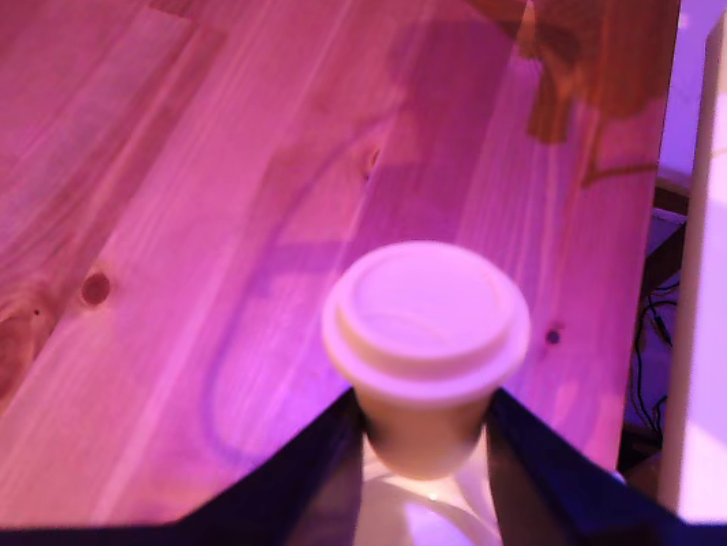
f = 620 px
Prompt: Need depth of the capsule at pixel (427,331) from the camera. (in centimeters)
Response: Around 9.4 cm.

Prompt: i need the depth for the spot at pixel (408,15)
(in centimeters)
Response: Around 33.2 cm.

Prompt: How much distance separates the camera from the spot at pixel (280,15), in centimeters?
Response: Approximately 32.5 cm.

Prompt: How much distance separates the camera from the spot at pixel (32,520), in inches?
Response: Its depth is about 8.6 in.

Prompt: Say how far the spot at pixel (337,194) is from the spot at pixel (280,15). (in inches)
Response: That's roughly 4.4 in.

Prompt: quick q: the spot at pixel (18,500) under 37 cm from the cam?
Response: yep

